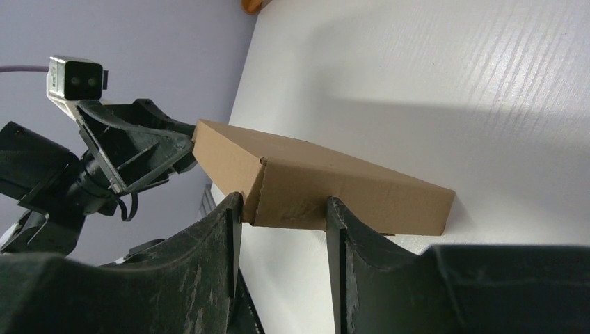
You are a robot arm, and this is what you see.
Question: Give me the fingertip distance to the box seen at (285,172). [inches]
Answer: I'd put it at 0.9 in.

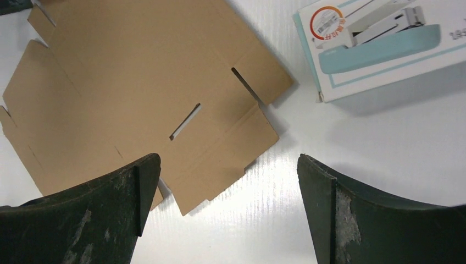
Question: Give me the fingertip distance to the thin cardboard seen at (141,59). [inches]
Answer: I'd put it at 5.6 in.

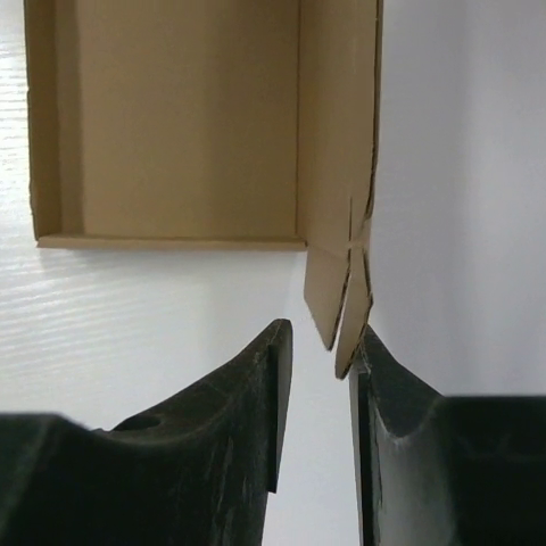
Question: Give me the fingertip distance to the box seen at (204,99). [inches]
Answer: I'd put it at 6.9 in.

